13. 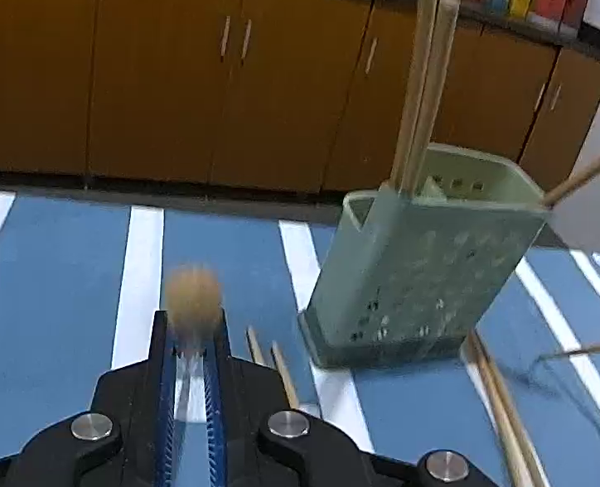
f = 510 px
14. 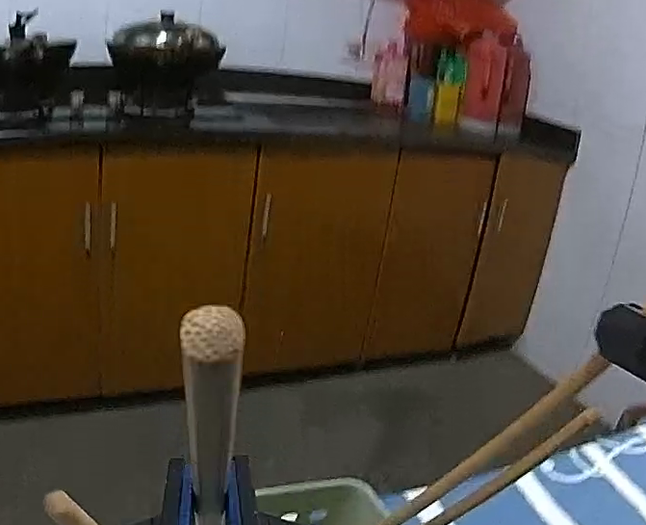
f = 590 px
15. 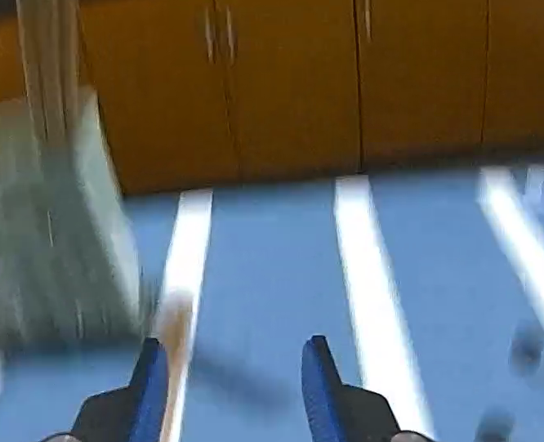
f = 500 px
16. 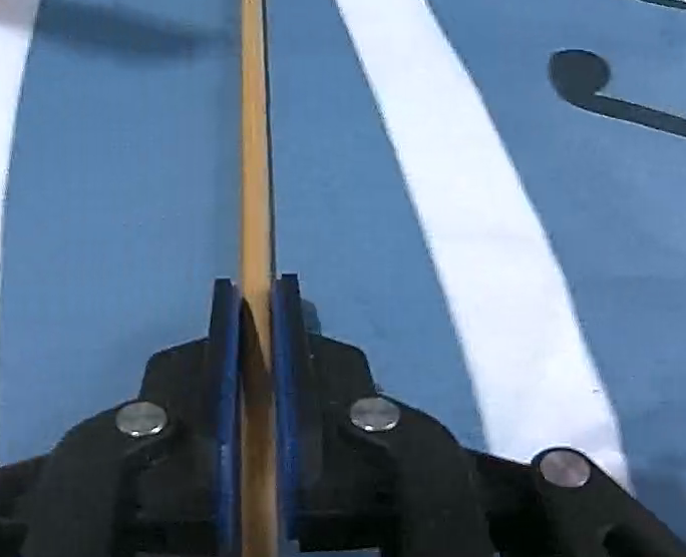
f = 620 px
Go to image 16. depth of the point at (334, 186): 0.149 meters
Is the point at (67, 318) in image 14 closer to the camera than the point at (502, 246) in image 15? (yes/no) no
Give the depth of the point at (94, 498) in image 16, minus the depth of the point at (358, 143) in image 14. -1.465 meters
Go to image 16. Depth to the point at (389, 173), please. 0.151 meters
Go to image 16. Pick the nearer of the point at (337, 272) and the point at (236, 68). the point at (337, 272)
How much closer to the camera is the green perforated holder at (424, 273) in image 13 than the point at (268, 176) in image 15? 1.257 meters
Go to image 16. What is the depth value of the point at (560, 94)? 0.163 meters
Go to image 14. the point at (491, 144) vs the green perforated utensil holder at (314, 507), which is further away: the point at (491, 144)
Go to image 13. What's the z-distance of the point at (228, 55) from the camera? 1.326 meters
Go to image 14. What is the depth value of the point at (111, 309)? 1.373 meters
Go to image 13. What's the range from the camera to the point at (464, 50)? 1.516 meters
